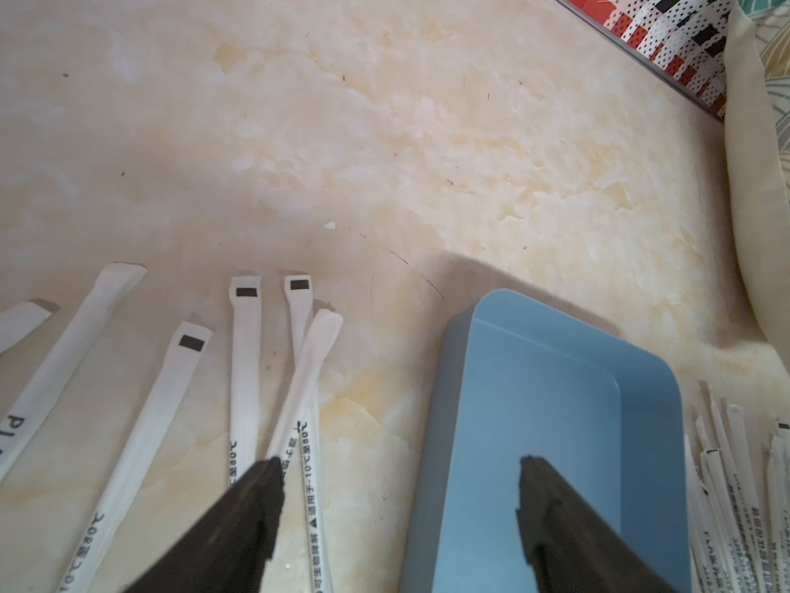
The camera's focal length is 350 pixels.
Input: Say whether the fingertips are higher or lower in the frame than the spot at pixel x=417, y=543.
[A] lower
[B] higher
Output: B
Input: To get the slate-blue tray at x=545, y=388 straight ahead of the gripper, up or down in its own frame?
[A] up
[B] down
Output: B
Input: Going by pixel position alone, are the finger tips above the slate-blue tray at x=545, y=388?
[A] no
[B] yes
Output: A
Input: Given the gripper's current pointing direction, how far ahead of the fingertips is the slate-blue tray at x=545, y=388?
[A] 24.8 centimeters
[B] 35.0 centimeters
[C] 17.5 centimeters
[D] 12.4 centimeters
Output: D
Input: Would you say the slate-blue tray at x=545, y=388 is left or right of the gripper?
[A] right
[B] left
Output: A
